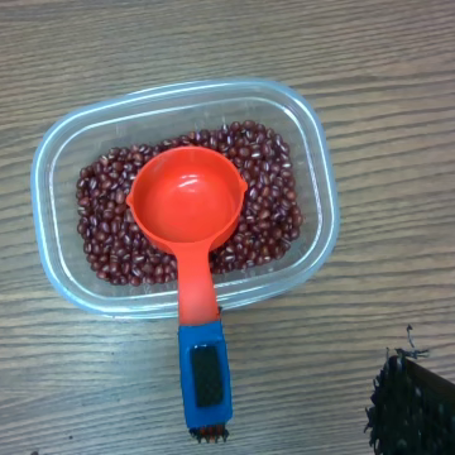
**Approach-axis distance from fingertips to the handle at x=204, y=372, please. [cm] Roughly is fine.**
Something like 7 centimeters.

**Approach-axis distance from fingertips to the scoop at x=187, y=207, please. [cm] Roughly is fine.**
Something like 16 centimeters.

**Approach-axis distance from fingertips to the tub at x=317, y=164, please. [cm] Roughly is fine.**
Something like 14 centimeters.

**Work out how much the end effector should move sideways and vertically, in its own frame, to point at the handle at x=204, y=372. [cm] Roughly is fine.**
Move the gripper 1 centimeter right and 7 centimeters down.

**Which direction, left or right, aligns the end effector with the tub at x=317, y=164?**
right

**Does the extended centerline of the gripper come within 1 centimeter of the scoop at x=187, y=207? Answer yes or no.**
No.

